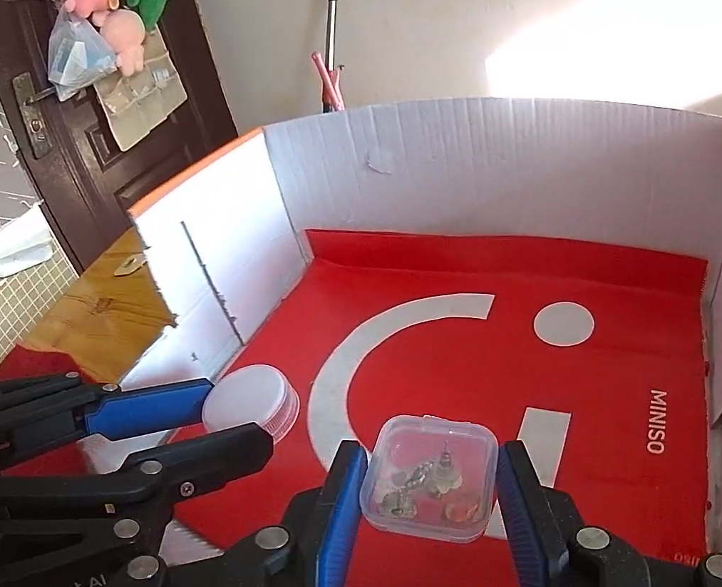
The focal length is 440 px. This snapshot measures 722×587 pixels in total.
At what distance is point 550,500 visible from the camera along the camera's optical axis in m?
0.080

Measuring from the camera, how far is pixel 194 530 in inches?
6.63

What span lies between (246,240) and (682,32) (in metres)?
1.157

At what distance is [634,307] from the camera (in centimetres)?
20.2

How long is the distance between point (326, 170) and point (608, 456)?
0.227 m

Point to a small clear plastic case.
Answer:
(430,488)

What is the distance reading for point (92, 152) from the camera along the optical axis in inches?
44.32

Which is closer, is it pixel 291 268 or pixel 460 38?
pixel 291 268

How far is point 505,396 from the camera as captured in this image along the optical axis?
189mm

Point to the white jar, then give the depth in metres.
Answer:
(251, 406), 0.161 metres

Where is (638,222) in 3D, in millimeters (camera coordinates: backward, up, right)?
(-191, 40, 140)

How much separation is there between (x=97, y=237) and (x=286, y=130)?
1.219 m

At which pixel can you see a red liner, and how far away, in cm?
[504,329], 22.3 cm

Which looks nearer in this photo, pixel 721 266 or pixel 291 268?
pixel 721 266

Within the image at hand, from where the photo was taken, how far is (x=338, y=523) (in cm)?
8.2

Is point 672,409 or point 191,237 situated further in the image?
point 191,237

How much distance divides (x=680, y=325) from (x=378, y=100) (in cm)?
127.8

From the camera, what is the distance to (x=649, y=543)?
0.361ft

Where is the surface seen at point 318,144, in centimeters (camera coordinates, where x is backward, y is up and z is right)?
(-26.5, 9.4, -2.9)

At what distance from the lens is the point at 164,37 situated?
1234 millimetres
